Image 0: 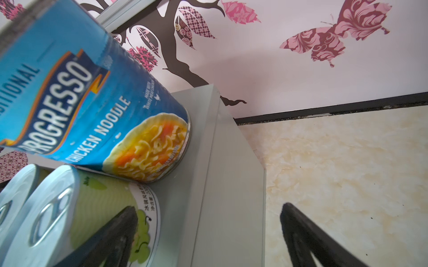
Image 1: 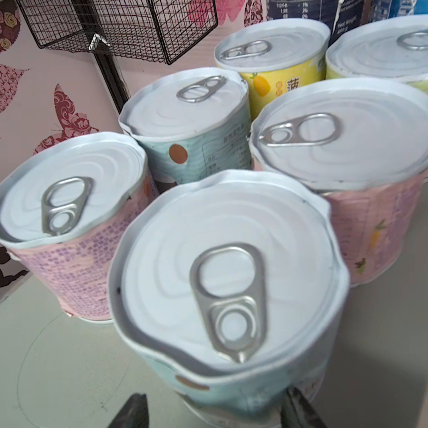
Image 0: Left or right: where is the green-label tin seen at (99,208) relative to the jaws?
left
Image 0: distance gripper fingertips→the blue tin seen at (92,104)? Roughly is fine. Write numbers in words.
nine centimetres
